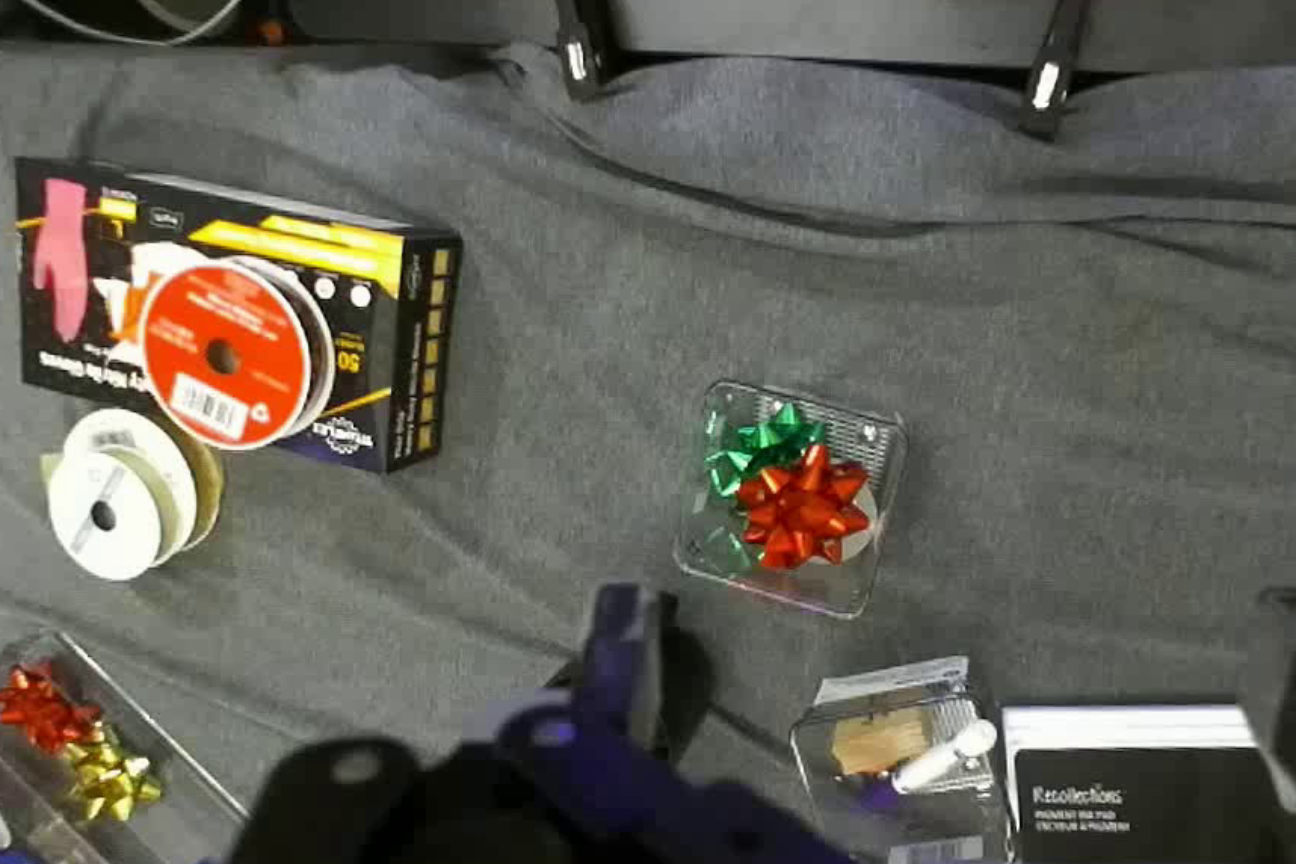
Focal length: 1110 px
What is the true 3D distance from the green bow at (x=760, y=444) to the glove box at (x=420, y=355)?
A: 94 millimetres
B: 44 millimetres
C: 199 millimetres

C: 199 millimetres

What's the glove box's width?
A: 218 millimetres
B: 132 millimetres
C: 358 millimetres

B: 132 millimetres

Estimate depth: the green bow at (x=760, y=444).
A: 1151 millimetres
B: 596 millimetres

B: 596 millimetres

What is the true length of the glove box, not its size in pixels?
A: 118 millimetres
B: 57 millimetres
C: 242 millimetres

C: 242 millimetres

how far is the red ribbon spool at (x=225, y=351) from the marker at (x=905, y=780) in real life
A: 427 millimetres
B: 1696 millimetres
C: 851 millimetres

A: 427 millimetres

